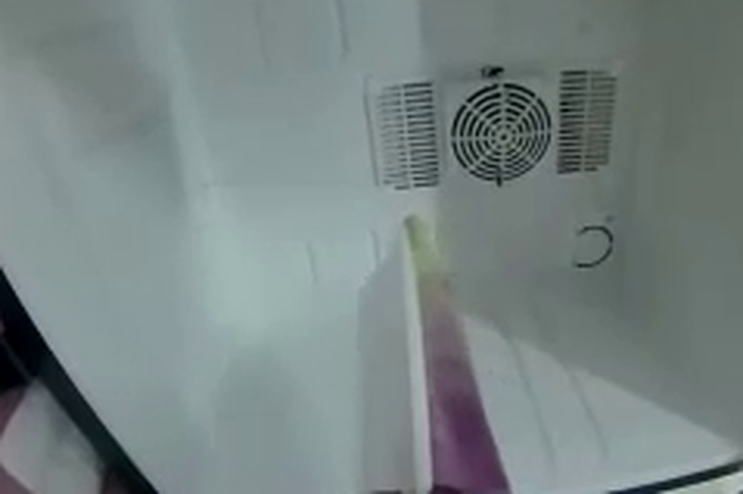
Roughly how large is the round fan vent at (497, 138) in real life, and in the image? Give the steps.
Physical span: about 8.3 cm
Edges: (479, 174), (524, 86)
Apparent span = sqrt((524 - 479)^2 + (174 - 86)^2) = 99 px
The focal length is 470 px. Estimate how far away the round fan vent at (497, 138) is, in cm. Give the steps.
Distance from the camera = focal length * physical span / apparent span = 470 * 8.3 / 99 = 39.4 cm
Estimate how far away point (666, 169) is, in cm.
35.3
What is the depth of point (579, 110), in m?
0.37
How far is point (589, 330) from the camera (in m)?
0.43
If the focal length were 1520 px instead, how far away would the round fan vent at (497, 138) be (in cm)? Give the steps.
Distance from the camera = focal length * physical span / apparent span = 1520 * 8.3 / 99 = 127.4 cm
